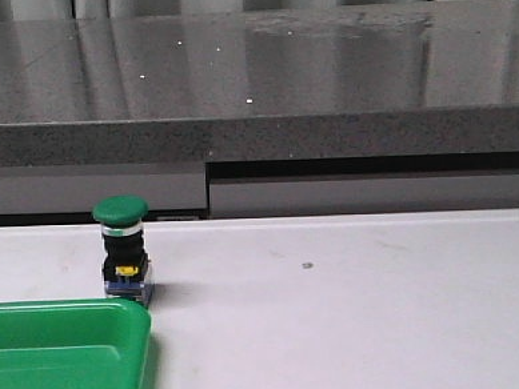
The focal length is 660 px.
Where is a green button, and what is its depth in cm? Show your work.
Position in the image: (116, 211)
Endpoints: (94, 210), (147, 210)
Apparent size = 147 - 94 = 53 px
Real size ≈ 3.6 cm
Distance = focal length * real size / apparent size = 660 * 3.6 / 53 = 44.8 cm
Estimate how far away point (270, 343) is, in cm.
43.5
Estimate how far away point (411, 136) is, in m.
0.55
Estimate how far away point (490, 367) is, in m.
0.40
